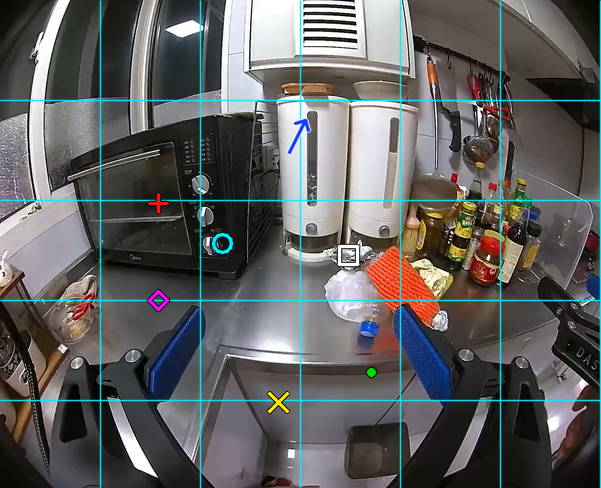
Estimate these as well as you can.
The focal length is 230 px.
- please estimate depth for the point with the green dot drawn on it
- 321 mm
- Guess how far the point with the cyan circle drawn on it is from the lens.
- 463 mm
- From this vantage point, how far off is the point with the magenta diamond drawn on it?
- 428 mm
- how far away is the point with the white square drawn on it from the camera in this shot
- 463 mm
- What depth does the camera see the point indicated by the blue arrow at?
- 421 mm
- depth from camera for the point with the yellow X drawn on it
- 461 mm
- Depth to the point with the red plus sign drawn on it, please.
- 431 mm
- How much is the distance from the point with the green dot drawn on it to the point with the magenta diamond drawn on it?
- 450 mm
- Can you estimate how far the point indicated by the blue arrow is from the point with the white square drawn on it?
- 291 mm
